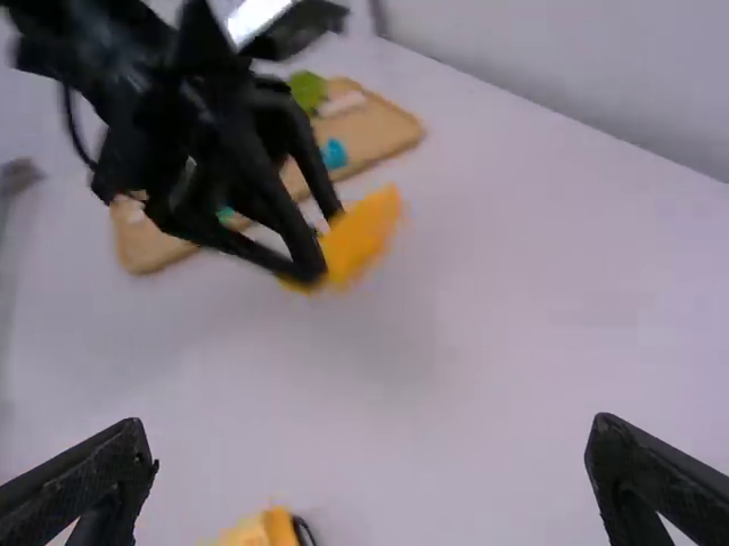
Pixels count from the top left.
Query: What's the camera's distance to point (276, 213), in cm?
Result: 18.7cm
Query: is the camera less than 71cm away from the wooden tray seen at (385, 129)
Result: yep
Query: At what distance from the camera does point (682, 133) appear, in cm?
Result: 41.4cm
Query: What depth would a depth sensor at the camera report for point (71, 83), in cm?
Result: 21.2cm
Query: Can you tell how far point (251, 241) is from the camera, in cm?
Result: 20.3cm
Query: So how far away from us is point (214, 496) in this picture, in cm?
Result: 28.4cm
Query: From the camera, how far is point (474, 249), in cm?
Result: 38.3cm
Query: Depth estimate for point (296, 380), please. (Unit: cm)
Result: 33.1cm
